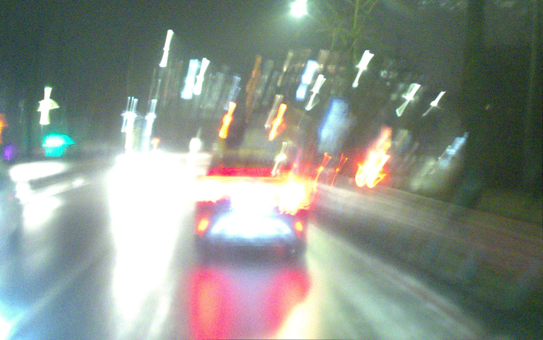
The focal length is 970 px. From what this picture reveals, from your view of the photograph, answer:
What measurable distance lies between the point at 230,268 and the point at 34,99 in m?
26.5

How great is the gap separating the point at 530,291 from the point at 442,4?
19.8ft

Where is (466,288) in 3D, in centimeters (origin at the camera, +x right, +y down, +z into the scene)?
(223, 137, 1101)

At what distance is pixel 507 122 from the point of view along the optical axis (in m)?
36.0

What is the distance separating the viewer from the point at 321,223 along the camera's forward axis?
1360 cm

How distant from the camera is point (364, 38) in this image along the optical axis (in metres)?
26.4

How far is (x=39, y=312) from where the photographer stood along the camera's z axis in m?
9.53

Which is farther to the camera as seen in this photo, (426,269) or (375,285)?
(426,269)

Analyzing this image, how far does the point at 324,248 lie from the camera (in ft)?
44.7

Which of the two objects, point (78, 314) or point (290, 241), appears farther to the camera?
point (290, 241)

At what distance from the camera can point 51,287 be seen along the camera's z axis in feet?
36.2

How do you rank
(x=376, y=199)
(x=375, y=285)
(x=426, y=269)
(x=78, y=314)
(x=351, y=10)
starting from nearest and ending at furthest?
(x=78, y=314), (x=375, y=285), (x=426, y=269), (x=376, y=199), (x=351, y=10)

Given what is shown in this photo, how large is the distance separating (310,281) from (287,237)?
697mm

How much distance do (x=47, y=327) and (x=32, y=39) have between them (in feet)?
100

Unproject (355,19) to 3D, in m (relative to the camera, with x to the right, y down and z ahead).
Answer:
(2.33, -3.95, 26.18)

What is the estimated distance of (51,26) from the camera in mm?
38455

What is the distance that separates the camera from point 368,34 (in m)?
26.6

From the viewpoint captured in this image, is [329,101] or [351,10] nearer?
[351,10]

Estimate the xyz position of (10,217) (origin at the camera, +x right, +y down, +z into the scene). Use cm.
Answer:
(-370, 72, 1383)

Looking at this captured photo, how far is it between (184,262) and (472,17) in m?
5.81

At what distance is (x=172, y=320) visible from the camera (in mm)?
9095

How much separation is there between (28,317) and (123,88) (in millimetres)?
55389

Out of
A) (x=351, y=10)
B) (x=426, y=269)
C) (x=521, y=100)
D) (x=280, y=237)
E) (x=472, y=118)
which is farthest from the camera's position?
(x=521, y=100)
